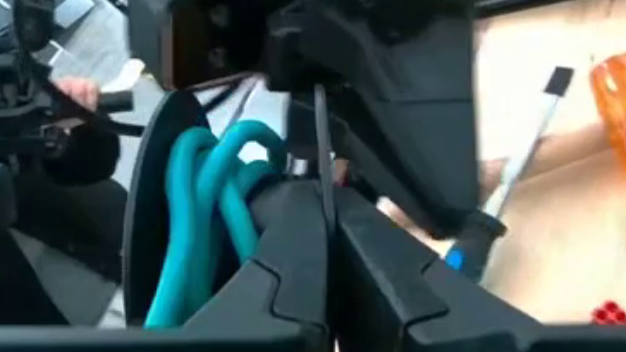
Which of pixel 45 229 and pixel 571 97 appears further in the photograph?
pixel 45 229

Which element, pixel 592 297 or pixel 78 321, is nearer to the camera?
pixel 592 297

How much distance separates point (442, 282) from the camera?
0.07 metres

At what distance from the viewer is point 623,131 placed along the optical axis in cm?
42.4

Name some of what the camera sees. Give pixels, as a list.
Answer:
- cords (207, 203)

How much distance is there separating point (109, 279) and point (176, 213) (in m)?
0.99

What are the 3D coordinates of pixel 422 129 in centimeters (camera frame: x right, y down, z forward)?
(3.1, -1.4, 16.3)

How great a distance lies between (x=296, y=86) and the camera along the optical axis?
21.1 cm

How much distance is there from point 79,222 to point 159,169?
996mm

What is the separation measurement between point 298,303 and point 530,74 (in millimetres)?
565

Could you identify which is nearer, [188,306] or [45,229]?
[188,306]

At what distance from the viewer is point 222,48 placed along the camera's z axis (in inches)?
8.14

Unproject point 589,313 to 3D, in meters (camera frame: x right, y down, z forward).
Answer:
(0.189, 0.093, 0.410)

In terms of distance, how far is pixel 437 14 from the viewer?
0.19 m

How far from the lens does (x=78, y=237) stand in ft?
3.30

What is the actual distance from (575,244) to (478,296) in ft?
1.37

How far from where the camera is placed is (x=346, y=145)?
194mm

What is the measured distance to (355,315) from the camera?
81mm
